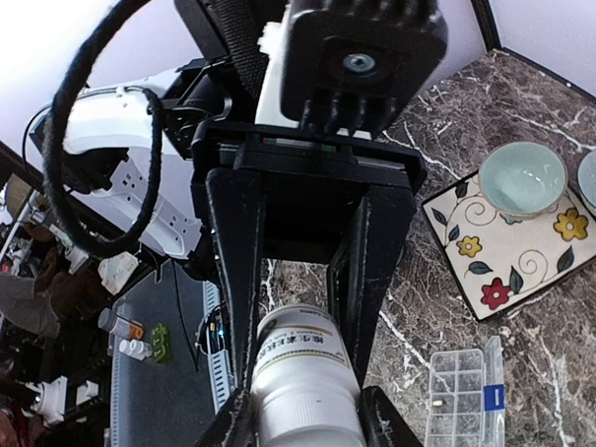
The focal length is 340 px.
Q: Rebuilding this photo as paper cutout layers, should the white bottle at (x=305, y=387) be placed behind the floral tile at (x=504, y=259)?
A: no
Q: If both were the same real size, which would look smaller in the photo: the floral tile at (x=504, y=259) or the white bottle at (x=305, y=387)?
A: the floral tile
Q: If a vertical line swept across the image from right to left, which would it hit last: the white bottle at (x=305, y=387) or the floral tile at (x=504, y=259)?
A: the white bottle
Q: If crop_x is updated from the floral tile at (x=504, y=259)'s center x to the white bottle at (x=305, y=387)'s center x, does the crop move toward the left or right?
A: left
